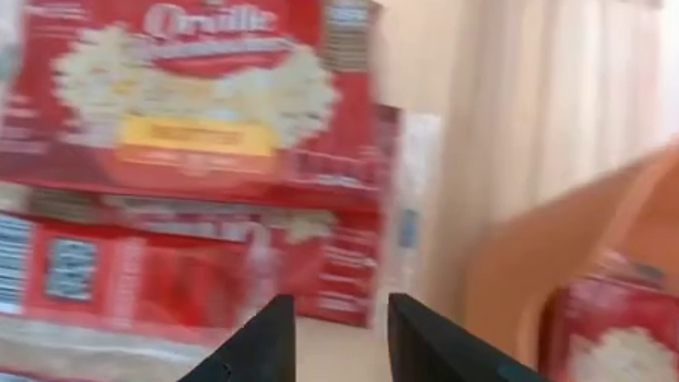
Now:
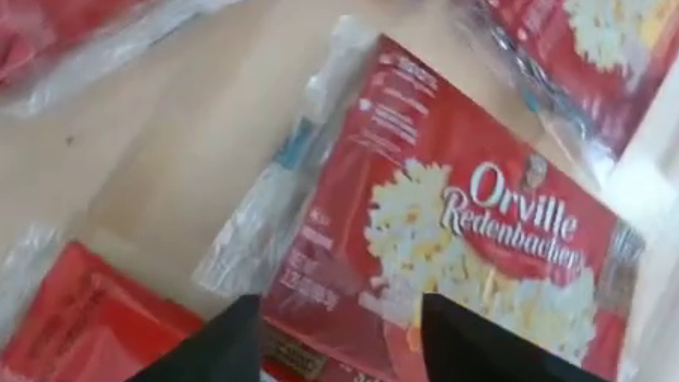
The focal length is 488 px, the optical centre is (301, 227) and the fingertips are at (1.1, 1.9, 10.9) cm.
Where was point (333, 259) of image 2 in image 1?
[36, 121]
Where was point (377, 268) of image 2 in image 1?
[76, 114]
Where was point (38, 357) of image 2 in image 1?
out of view
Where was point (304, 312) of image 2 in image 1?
[21, 163]
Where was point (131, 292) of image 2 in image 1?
out of view
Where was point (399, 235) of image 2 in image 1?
[90, 85]
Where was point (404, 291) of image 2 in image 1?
[105, 122]
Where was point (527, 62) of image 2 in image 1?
out of view
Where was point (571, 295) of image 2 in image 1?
[287, 71]
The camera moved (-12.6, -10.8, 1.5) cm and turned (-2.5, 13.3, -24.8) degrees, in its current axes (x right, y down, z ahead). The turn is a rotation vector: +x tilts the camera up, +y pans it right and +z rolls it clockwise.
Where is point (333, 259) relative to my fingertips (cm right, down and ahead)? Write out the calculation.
In image 1: (36, 121)
Lens distortion: small
With the camera's turn undone = (36, 121) rotated by (2.5, -13.3, 24.8) degrees = (-45, -67)
Shift in x = -45 - 333 = -378 px
Pixels from centre = -45 - 301 = -346 px
Depth = (focal length × move right - pixels from centre × move ahead) / shift = (488 × (-12.6) - (-346) × 1.5) / (-378) = (-6148.8 - (-519)) / (-378) = -5629.8 / (-378) = 14.9 cm
Right of the camera = (x - centre x) × depth / focal length = (333 - 301) × 14.9 / 488 = 1.0 cm
Down from the camera = (y - centre y) × depth / focal length = (259 - 227) × 14.9 / 488 = 1.0 cm
Offset = (right, down, depth) - fingertips = (1.0, 1.0, 14.9) - (1.1, 1.9, 10.9) = (-0.1, -0.9, 4.0) cm
Would closing now pinch that exact spot? no
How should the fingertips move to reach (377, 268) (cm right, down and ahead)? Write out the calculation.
In image 1: (76, 114)
Lens distortion: small
With the camera's turn undone = (76, 114) rotated by (2.5, -13.3, 24.8) degrees = (7, -49)
Shift in x = 7 - 377 = -370 px
Pixels from centre = 7 - 301 = -294 px
Depth = (focal length × move right - pixels from centre × move ahead) / shift = (488 × (-12.6) - (-294) × 1.5) / (-370) = (-6148.8 - (-441)) / (-370) = -5707.8 / (-370) = 15.4 cm
Right of the camera = (x - centre x) × depth / focal length = (377 - 301) × 15.4 / 488 = 2.4 cm
Down from the camera = (y - centre y) × depth / focal length = (268 - 227) × 15.4 / 488 = 1.3 cm
Offset = (right, down, depth) - fingertips = (2.4, 1.3, 15.4) - (1.1, 1.9, 10.9) = (1.3, -0.6, 4.5) cm
Would closing now pinch that exact spot? no
